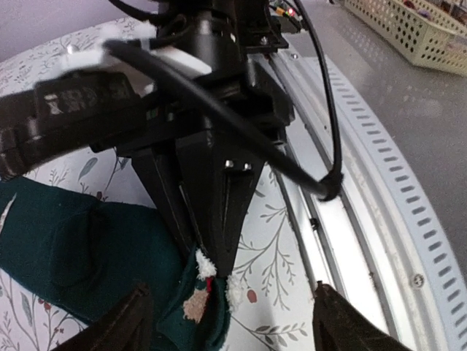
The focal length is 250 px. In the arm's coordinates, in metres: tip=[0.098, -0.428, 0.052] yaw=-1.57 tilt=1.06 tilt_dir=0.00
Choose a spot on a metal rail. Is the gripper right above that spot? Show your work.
Metal rail: at (357, 212)
Going straight down, the gripper lands at: (232, 305)
Gap right in the image ≈ 0.094 m
Gap up in the image ≈ 0.061 m
Image right, in the arm's axes = (cos(yaw), sin(yaw)) = (cos(-1.57), sin(-1.57)) = (0.001, -1.000)
Image up, in the arm's axes = (-sin(yaw), cos(yaw)) = (1.000, 0.001)
Move = gap right × image right + gap up × image up = 0.094 × (0.001, -1.000) + 0.061 × (1.000, 0.001) = (0.061, -0.094) m
New position = tip + move = (0.098, -0.428) + (0.061, -0.094) = (0.159, -0.522) m
Distance to move = √(0.061² + (-0.094)²) = 0.112 m
Lined up (within 0.02 m)? 0.112 ≥ 0.02, so no
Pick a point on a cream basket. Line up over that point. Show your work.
Cream basket: at (408, 29)
Going straight down, the gripper lands at: (232, 305)
Gap right in the image ≈ 0.286 m
Gap up in the image ≈ 0.339 m
Image right, in the arm's axes = (cos(yaw), sin(yaw)) = (cos(-1.57), sin(-1.57)) = (0.001, -1.000)
Image up, in the arm's axes = (-sin(yaw), cos(yaw)) = (1.000, 0.001)
Move = gap right × image right + gap up × image up = 0.286 × (0.001, -1.000) + 0.339 × (1.000, 0.001) = (0.339, -0.286) m
New position = tip + move = (0.098, -0.428) + (0.339, -0.286) = (0.437, -0.714) m
Distance to move = √(0.339² + (-0.286)²) = 0.444 m
Lined up to begin with (within 0.02 m)? 0.444 ≥ 0.02, so no
